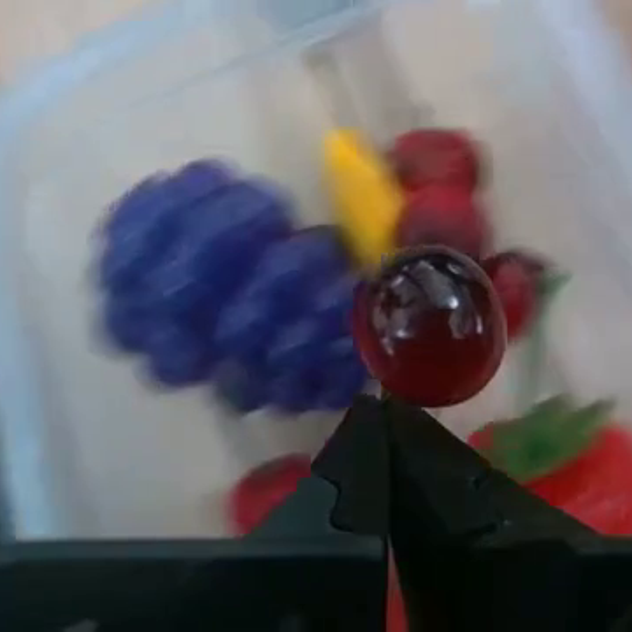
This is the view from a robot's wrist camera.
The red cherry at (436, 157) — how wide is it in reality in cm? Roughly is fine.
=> 2
